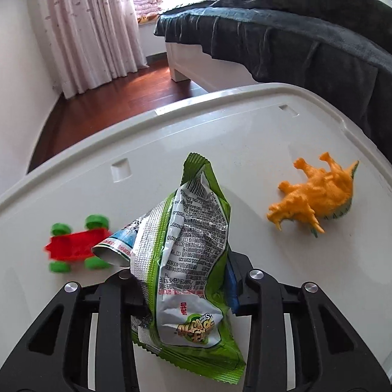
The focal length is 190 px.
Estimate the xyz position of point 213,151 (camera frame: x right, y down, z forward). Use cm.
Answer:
(1.7, -4.4, 17.7)

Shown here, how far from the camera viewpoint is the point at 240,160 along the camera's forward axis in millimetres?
168

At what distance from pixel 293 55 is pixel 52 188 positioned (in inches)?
17.50

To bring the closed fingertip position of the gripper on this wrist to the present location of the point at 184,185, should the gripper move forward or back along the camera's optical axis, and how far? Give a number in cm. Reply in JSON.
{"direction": "back", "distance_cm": 3.5}

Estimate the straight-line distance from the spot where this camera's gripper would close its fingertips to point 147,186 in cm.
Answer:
6.5

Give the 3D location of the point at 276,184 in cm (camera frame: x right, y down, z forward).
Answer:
(6.9, -1.0, 15.1)

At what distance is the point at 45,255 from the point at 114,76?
175.8cm

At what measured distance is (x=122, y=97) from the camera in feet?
3.592

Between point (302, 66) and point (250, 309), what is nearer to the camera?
point (250, 309)

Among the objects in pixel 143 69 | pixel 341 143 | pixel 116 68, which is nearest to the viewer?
pixel 341 143

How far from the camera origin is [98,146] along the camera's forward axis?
19.3 centimetres

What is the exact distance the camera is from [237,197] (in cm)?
14.7

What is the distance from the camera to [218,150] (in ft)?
0.581

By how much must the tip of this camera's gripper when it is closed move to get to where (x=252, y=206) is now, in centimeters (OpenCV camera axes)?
(4.7, -2.6, 1.1)

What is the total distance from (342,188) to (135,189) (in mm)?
173

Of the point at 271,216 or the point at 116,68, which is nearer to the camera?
the point at 271,216

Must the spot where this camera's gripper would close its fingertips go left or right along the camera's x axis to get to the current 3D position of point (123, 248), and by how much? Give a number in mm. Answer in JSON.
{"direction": "left", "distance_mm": 31}

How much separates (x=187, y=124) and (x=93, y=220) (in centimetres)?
14.5

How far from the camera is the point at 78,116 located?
1046mm

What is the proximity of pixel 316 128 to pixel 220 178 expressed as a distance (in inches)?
6.10

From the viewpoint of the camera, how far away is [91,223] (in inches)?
4.76

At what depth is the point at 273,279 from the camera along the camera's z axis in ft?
0.241

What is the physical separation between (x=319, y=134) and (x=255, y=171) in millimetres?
117

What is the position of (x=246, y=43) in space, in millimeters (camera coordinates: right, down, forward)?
(125, -373, 327)

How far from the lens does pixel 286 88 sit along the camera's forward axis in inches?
9.49

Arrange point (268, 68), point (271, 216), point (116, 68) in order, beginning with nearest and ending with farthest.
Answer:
point (271, 216)
point (268, 68)
point (116, 68)

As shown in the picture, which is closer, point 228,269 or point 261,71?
point 228,269
